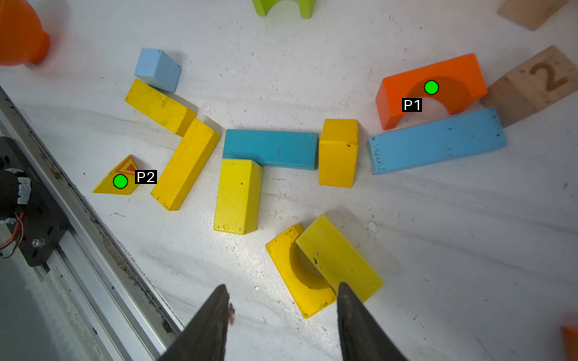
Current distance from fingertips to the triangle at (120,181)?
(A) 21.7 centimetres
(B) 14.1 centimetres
(A)
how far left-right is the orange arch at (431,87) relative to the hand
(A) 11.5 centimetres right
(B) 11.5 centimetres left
(A)
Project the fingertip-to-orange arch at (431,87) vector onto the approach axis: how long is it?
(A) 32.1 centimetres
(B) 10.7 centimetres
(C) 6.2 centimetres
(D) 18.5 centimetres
(B)
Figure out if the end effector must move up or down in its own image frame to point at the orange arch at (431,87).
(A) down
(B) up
(B)
